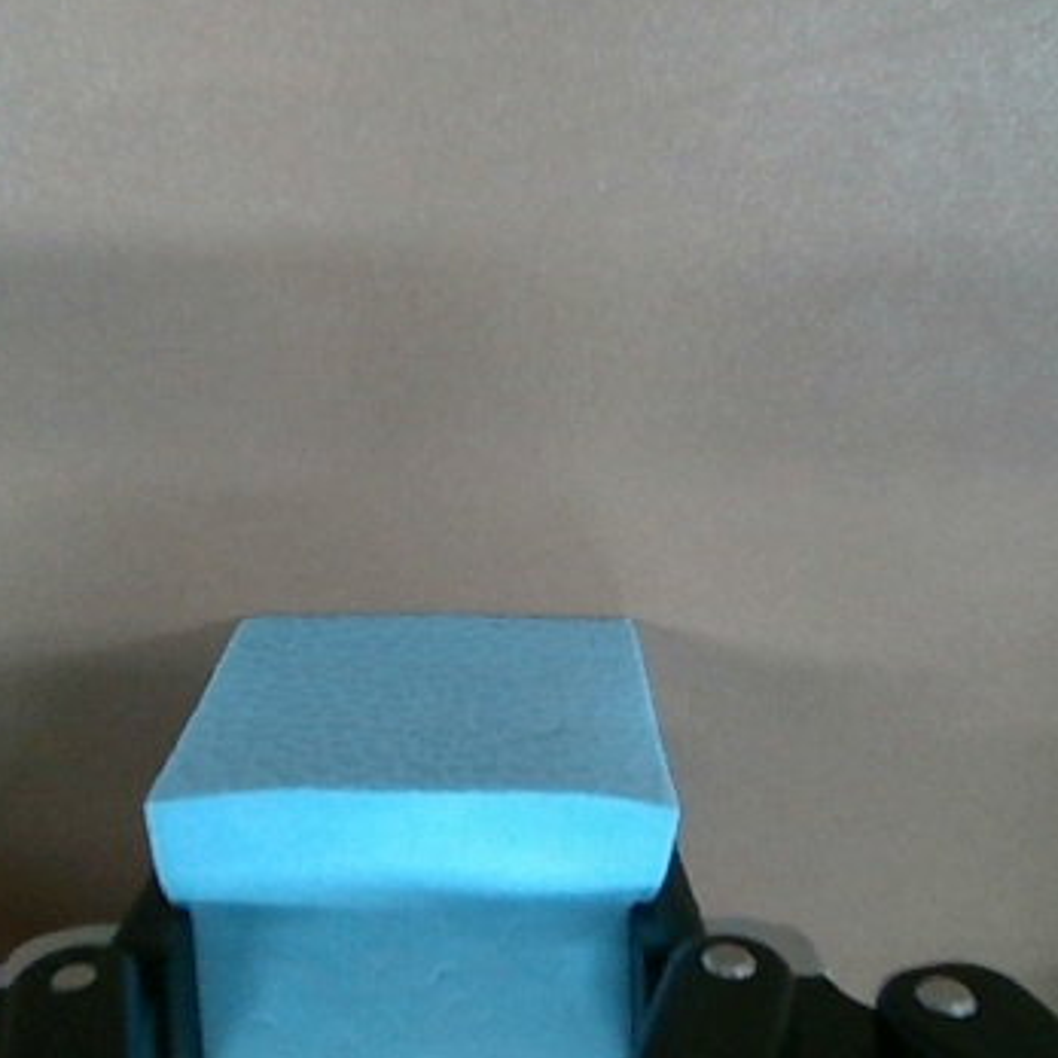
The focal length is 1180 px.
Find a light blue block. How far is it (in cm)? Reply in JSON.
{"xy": [413, 818], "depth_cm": 12.2}
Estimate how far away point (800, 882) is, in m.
0.188
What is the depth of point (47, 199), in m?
0.169
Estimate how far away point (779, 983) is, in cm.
11.2
